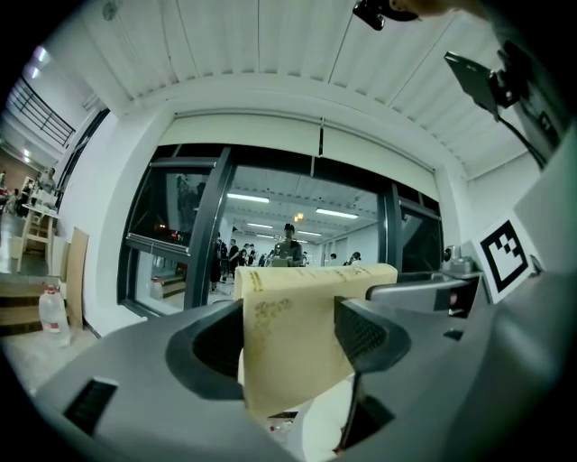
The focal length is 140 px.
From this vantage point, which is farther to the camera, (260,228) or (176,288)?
(260,228)

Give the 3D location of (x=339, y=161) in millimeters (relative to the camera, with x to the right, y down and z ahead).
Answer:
(463, -634, 1069)

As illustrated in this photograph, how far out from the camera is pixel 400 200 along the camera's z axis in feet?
3.686

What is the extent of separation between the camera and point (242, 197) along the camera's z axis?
3.223 metres

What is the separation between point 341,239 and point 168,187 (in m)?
5.320

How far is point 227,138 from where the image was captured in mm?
1021

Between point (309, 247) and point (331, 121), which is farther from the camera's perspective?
point (309, 247)

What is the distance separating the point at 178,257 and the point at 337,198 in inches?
135.10

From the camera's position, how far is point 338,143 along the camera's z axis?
1108mm

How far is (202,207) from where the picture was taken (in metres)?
0.933

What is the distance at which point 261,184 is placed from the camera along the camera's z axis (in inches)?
126.49

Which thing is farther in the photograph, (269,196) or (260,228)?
(260,228)

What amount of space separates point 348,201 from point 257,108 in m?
3.036

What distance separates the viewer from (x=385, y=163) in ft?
3.698

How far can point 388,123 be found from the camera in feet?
3.127

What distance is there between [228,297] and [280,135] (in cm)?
349.4

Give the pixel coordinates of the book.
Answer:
(293, 335)

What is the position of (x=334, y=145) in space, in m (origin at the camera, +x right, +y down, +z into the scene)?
(0.448, -0.813, 1.096)
